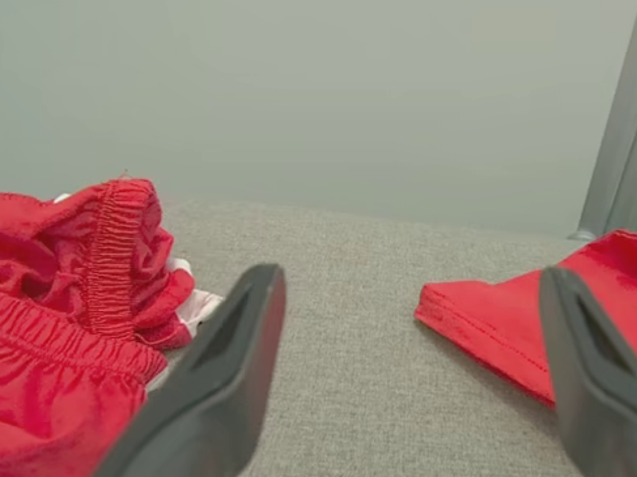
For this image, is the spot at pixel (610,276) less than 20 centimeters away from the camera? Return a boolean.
false
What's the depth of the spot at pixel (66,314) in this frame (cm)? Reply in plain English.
Looking through the camera, the spot at pixel (66,314) is about 27 centimeters away.
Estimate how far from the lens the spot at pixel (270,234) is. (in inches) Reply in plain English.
Looking through the camera, the spot at pixel (270,234) is about 17 inches away.
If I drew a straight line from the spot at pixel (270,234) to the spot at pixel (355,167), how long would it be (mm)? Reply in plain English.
The distance separating the spot at pixel (270,234) and the spot at pixel (355,167) is roughly 352 millimeters.
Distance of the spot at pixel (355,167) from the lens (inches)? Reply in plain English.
From the lens, the spot at pixel (355,167) is about 30 inches away.
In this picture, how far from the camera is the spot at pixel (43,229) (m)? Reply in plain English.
In this image, the depth of the spot at pixel (43,229) is roughly 0.27 meters.
